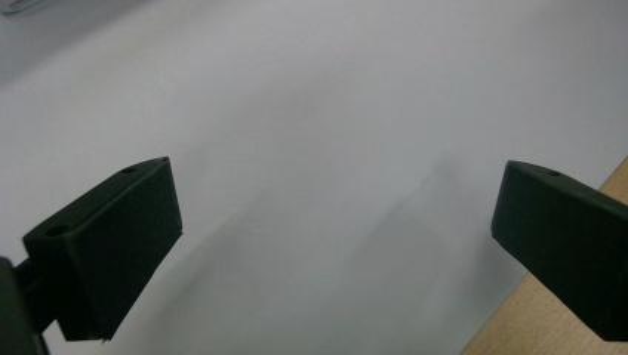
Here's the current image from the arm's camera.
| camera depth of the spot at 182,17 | 16 centimeters |
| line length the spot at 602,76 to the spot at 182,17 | 20 centimeters |
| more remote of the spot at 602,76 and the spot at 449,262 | the spot at 602,76 |
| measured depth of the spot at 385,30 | 16 centimeters |
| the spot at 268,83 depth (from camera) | 14 centimeters |
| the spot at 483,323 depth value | 10 centimeters |
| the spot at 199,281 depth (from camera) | 11 centimeters |
